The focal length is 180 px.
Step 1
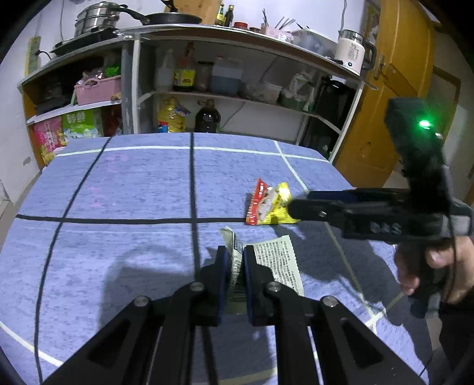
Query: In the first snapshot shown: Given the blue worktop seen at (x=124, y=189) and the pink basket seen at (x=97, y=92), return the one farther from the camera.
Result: pink basket
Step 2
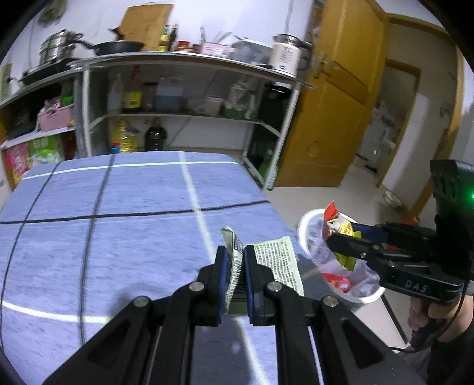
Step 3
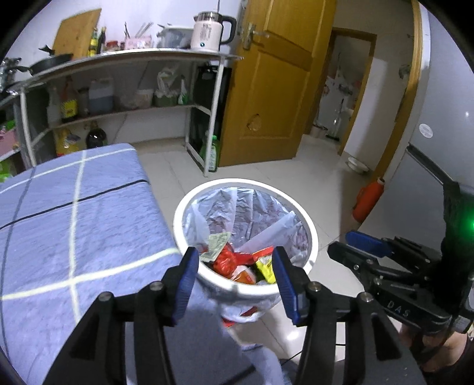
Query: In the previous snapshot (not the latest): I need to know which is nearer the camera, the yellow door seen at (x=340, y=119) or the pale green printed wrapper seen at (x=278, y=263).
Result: pale green printed wrapper
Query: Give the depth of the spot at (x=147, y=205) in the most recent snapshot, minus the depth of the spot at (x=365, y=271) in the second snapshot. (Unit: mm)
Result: -81
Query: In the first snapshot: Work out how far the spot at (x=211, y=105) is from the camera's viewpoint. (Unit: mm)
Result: 946
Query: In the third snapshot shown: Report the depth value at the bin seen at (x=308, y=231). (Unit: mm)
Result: 309
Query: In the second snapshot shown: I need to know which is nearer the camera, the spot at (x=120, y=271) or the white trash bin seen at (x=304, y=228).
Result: spot at (x=120, y=271)
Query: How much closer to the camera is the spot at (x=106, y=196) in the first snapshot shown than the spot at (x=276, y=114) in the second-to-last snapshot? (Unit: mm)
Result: 941
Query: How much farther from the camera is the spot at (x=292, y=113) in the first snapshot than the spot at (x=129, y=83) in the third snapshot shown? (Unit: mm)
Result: 287
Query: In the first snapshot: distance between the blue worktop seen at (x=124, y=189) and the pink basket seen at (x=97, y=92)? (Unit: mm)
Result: 647
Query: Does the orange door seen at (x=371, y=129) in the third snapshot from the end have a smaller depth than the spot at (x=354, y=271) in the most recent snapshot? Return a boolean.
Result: False
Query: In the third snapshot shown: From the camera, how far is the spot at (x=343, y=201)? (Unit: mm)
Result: 1213
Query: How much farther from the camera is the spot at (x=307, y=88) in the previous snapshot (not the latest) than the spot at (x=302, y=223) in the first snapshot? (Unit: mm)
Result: 631
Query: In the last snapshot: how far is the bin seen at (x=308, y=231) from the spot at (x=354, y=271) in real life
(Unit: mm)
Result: 186
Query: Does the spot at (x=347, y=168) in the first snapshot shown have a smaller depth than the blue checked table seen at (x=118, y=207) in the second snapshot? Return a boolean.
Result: False
